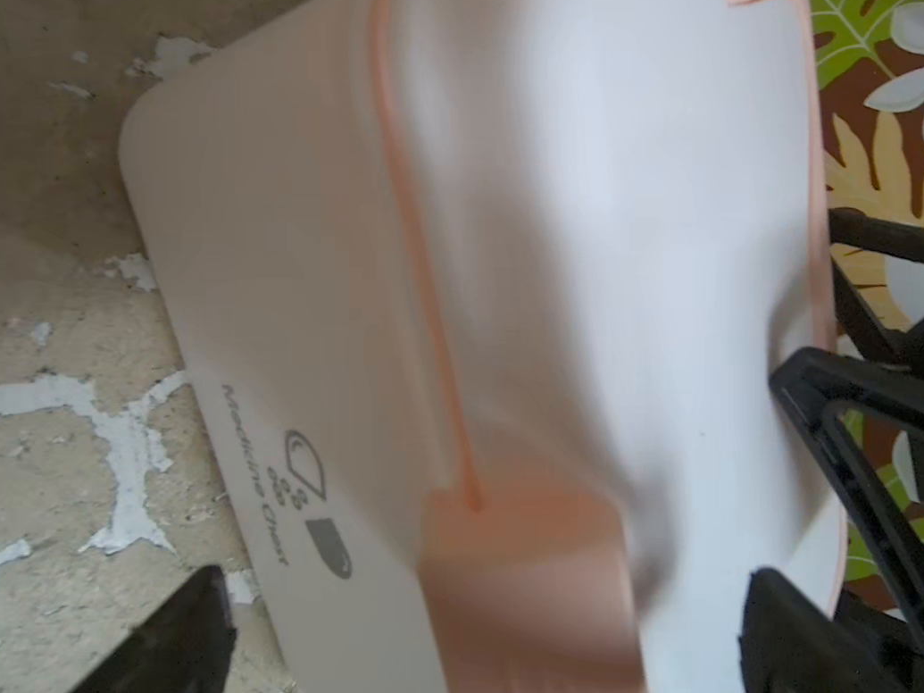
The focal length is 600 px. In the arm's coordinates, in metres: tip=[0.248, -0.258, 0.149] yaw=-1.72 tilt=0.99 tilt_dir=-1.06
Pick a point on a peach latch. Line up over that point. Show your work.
Peach latch: pixel (525, 628)
Going straight down, the gripper lands at: (489, 605)
Offset right in the image ≈ 0.005 m
Offset up in the image ≈ -0.003 m
Image right, in the arm's axes = (cos(yaw), sin(yaw)) = (cos(-1.72), sin(-1.72)) = (-0.149, -0.989)
Image up, in the arm's axes = (-sin(yaw), cos(yaw)) = (0.989, -0.149)
Move = offset right · image right + offset up · image up = 0.005 · (-0.149, -0.989) + (-0.003) · (0.989, -0.149) = (-0.004, -0.004) m
Target = tip + move = (0.248, -0.258) + (-0.004, -0.004) = (0.244, -0.262) m
Length of the move = √((-0.004)² + (-0.004)²) = 0.006 m
Already lined up (within 0.02 m)? 0.006 < 0.02, so yes
